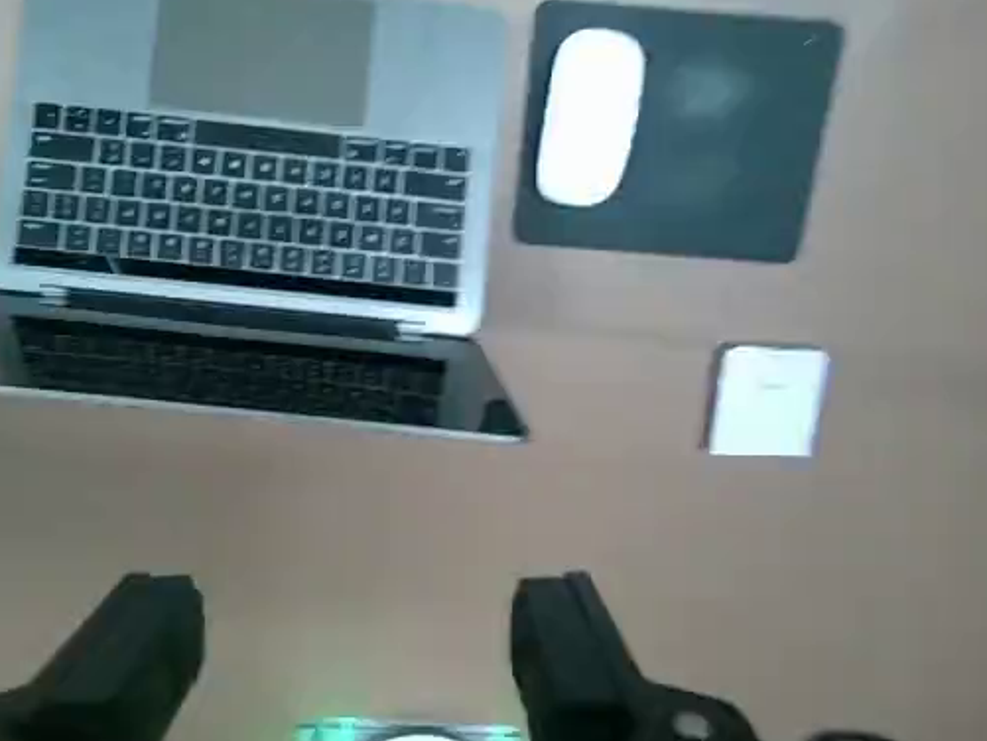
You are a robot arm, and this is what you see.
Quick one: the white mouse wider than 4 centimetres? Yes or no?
yes

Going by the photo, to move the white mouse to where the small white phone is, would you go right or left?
right

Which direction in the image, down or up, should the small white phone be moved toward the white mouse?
up

